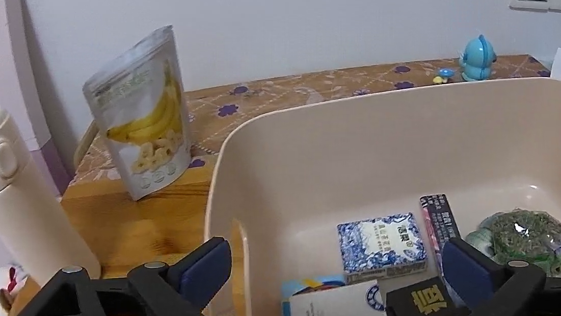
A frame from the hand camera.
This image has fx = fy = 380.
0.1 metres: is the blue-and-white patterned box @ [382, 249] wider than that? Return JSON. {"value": false}
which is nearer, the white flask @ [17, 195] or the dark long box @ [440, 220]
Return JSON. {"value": "white flask"}
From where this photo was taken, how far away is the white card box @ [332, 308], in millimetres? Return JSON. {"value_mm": 231}
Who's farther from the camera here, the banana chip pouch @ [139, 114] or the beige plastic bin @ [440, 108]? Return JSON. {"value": "banana chip pouch"}
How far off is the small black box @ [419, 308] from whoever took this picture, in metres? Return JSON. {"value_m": 0.228}
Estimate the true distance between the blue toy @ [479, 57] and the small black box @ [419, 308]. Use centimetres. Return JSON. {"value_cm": 39.1}
